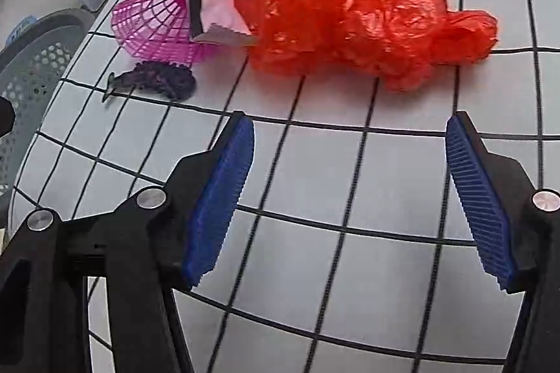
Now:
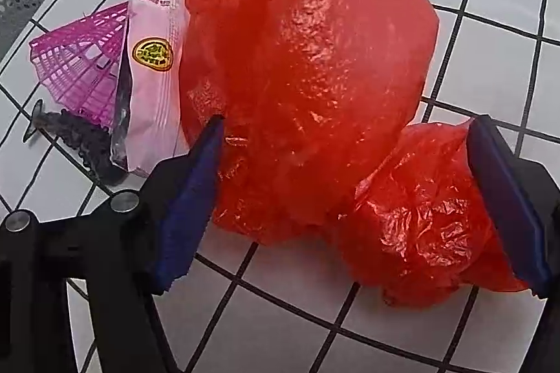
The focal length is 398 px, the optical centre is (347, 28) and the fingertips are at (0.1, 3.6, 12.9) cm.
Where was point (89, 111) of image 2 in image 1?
[160, 57]
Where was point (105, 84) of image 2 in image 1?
[171, 34]
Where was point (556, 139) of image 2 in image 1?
out of view
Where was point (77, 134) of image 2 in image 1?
[153, 72]
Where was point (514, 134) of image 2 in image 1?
out of view
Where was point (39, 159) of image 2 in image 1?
[116, 112]
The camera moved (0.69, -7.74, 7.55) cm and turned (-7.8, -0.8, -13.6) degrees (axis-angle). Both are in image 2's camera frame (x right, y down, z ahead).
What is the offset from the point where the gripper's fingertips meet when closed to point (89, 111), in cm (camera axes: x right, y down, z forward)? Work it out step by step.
In image 1: (160, 57)
Lens distortion: too large to triangulate
Depth ~ 15.2 cm
Right of the camera ~ -11.9 cm
Down from the camera ~ 3.8 cm
Offset = (right, down, depth) - fingertips = (-11.9, 3.8, 15.2) - (0.1, 3.6, 12.9) = (-12.0, 0.2, 2.3) cm
Between the fingers? no
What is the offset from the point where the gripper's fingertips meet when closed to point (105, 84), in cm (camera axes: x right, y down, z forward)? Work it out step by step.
In image 1: (171, 34)
Lens distortion: too large to triangulate
Depth ~ 16.4 cm
Right of the camera ~ -11.7 cm
Down from the camera ~ 2.7 cm
Offset = (right, down, depth) - fingertips = (-11.7, 2.7, 16.4) - (0.1, 3.6, 12.9) = (-11.8, -0.9, 3.5) cm
Between the fingers? no
